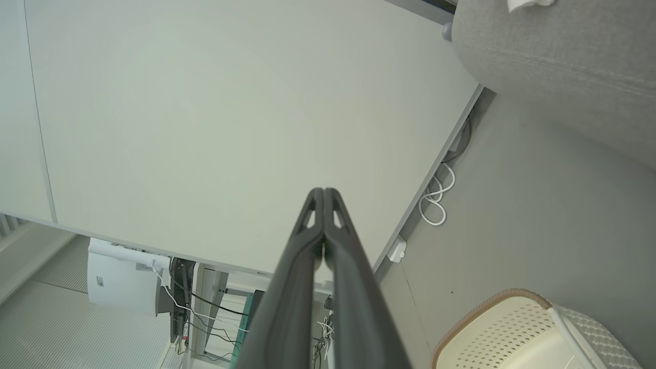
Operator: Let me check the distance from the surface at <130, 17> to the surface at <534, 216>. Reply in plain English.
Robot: Estimated: 102 cm.
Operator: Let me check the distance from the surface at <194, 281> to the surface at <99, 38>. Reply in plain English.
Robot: Estimated: 92 cm.
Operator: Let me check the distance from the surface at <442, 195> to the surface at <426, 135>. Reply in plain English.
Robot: Estimated: 22 cm.
